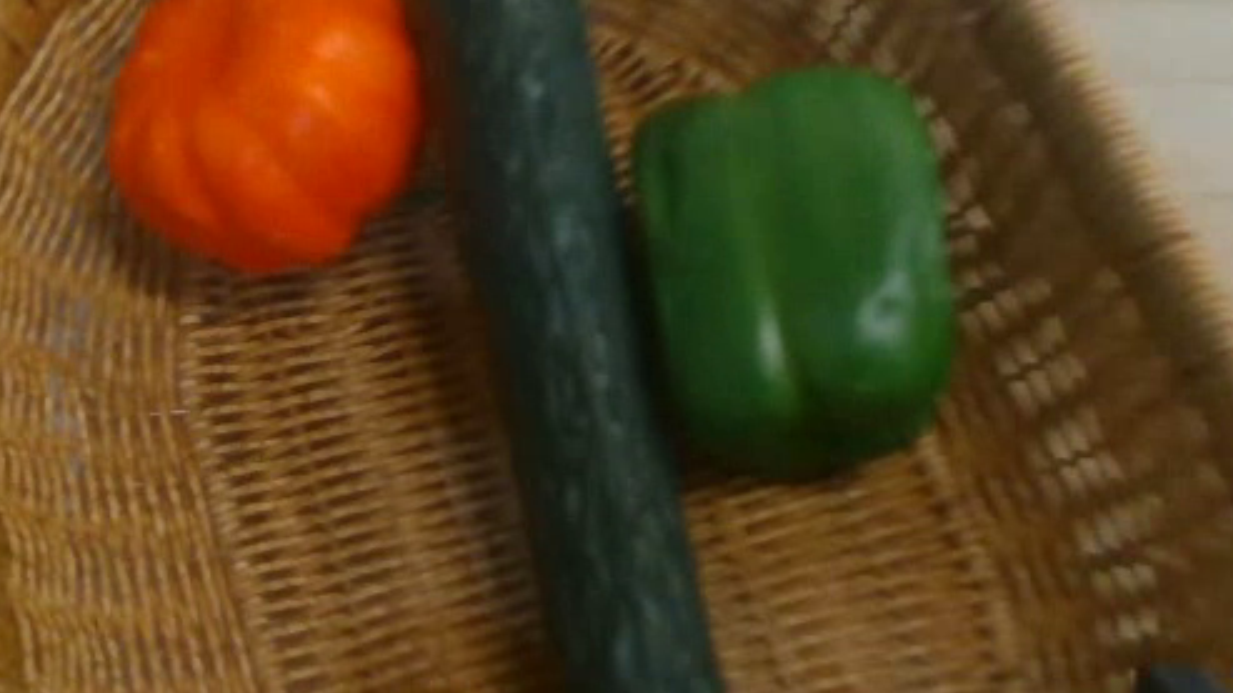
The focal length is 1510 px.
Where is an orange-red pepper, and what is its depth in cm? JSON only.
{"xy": [268, 91], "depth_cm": 33.6}
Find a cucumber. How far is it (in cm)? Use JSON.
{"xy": [501, 21], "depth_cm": 32.6}
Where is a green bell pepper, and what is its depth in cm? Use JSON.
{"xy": [791, 196], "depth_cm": 31.6}
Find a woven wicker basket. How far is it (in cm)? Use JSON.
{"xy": [213, 501], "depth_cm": 36.8}
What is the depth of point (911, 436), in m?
0.333
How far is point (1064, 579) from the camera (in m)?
0.337
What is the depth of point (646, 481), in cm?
31.5
